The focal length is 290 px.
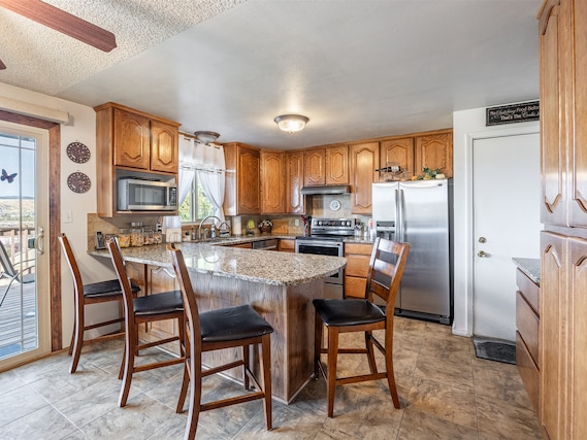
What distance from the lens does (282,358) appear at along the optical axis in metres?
1.86

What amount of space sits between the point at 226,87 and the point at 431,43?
1.54m

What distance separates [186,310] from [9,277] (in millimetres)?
2089

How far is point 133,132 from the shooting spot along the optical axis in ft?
9.74

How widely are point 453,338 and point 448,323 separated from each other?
15.8 inches

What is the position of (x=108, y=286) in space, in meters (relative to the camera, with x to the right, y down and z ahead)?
(-1.57, 0.57, 2.48)

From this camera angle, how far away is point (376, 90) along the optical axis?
2.45 meters

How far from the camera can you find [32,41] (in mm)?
1800

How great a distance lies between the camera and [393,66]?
2.05m

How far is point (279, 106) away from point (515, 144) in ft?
7.56

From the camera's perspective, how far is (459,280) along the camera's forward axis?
2.99 meters

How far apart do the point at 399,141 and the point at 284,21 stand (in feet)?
9.08

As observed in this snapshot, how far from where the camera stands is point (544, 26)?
1460 mm

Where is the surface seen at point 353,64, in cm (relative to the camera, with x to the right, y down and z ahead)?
(42, -109, 202)

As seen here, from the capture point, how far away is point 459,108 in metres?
2.87

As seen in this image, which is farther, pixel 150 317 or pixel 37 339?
pixel 37 339

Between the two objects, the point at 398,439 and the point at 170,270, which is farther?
the point at 170,270

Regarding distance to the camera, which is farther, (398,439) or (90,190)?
(90,190)

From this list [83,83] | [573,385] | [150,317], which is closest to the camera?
[573,385]

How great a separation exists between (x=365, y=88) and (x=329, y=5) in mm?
1050

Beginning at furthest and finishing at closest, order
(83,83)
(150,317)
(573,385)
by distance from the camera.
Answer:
(83,83), (150,317), (573,385)

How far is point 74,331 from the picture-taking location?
2.58m

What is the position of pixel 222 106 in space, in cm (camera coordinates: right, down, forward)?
(-70, -112, 286)
